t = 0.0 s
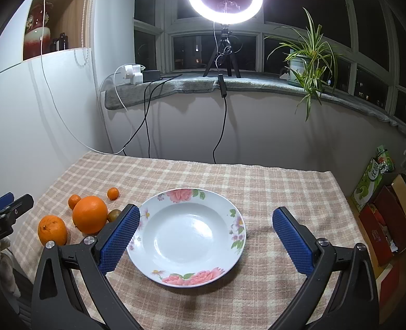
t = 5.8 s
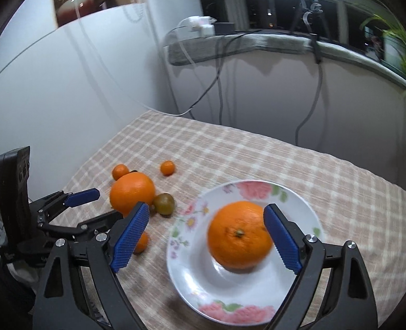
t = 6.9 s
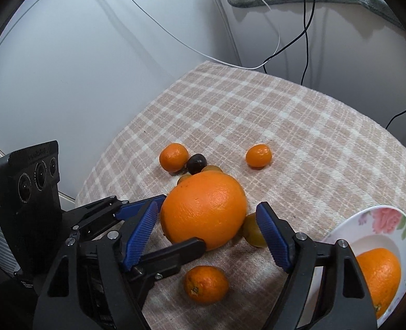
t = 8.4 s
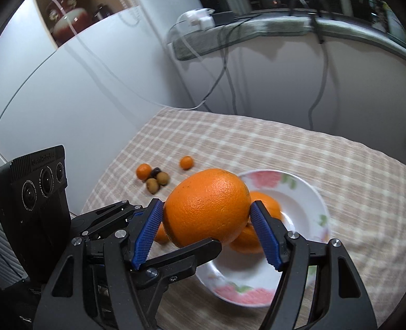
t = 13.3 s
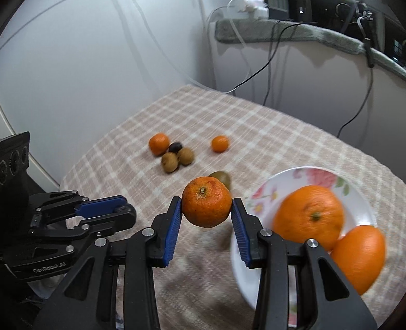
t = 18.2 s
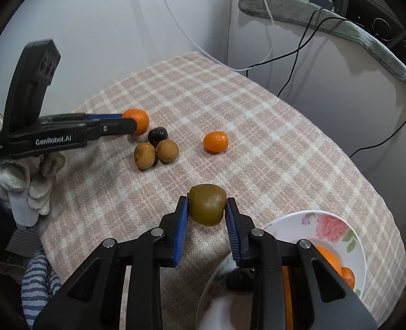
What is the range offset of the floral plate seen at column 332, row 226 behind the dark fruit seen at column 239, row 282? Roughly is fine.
The gap is 24 mm.
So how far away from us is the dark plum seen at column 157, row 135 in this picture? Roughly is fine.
The camera is 183 mm from the dark plum seen at column 157, row 135.
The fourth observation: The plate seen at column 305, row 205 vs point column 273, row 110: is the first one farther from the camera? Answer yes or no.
no
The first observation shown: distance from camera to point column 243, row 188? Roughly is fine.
Close to 335 mm.
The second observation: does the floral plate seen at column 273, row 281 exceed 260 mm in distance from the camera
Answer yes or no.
no
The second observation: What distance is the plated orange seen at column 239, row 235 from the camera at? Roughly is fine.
133 mm from the camera.
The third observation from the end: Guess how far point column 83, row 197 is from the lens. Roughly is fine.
Around 400 mm.
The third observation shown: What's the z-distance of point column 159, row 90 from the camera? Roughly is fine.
Point column 159, row 90 sits about 334 mm away.
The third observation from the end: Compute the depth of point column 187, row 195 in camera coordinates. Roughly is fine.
Estimated at 114 mm.
